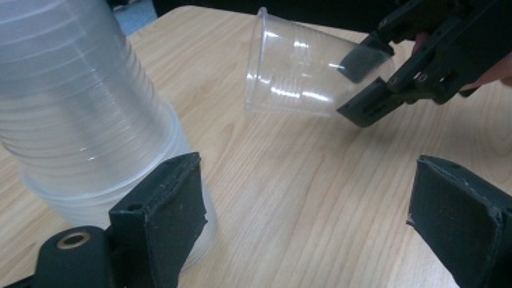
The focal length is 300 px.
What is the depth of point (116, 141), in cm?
11.5
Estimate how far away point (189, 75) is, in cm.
34.2
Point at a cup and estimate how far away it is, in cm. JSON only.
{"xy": [304, 79], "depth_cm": 19.1}
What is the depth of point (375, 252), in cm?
18.9
